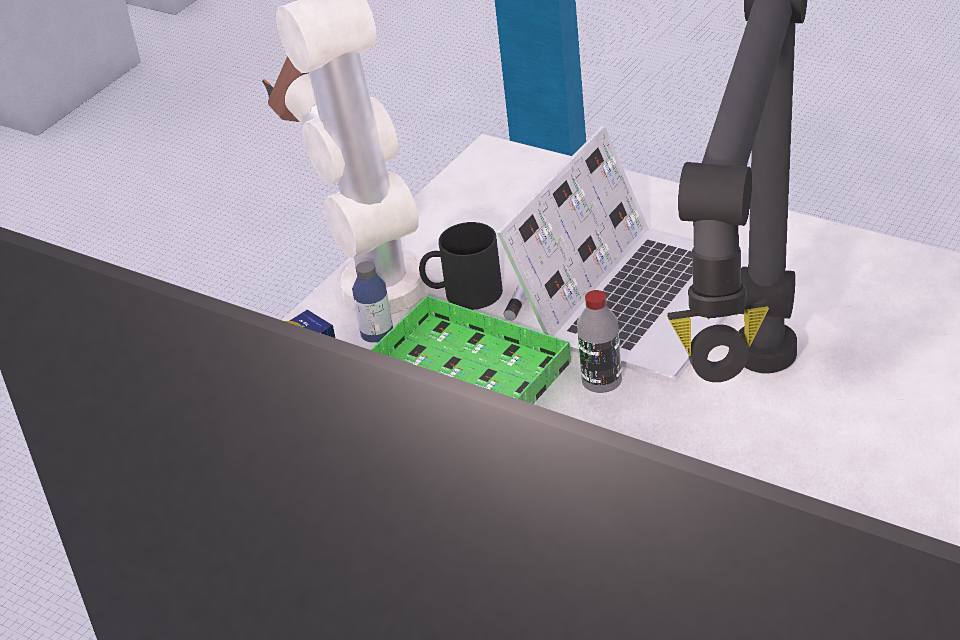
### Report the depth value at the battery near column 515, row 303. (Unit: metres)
about 2.69 m

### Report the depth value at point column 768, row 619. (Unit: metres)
about 1.68 m

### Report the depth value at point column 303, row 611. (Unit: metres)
about 2.18 m

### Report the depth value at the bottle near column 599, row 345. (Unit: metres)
about 2.47 m

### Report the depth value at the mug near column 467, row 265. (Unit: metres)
about 2.66 m

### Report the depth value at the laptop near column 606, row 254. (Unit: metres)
about 2.73 m

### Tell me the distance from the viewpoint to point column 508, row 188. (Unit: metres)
about 2.98 m

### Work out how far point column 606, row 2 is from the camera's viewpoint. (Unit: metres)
about 5.06 m

